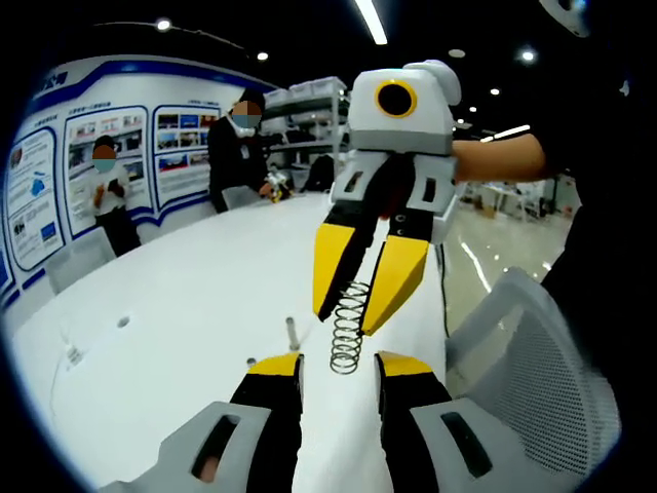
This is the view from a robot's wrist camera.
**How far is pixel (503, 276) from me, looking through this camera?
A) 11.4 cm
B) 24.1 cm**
B)

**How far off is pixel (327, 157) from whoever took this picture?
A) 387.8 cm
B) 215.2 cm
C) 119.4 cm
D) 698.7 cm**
B)

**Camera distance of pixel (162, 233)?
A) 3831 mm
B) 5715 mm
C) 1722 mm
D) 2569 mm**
C)

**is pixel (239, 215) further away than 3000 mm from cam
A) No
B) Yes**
A)

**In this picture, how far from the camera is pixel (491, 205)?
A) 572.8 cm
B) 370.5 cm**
B)

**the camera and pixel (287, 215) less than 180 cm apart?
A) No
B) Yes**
B)

